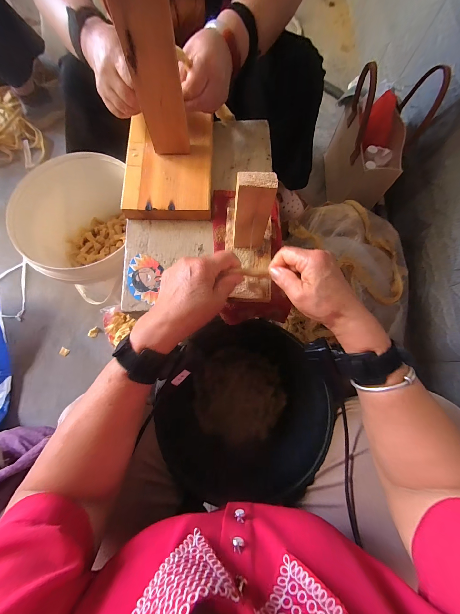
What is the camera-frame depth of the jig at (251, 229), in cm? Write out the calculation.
Opposite edges: (254, 171), (246, 301)
Real size parallel to the image plane ≈ 17.0 cm
Size in pixels = √((254 - 246)² + (301 - 171)²) = 130 px
Focal length ≈ 240 px
Distance from the camera = focal length × real size / size in pixels = 240 × 17.0 / 130 = 31.4 cm
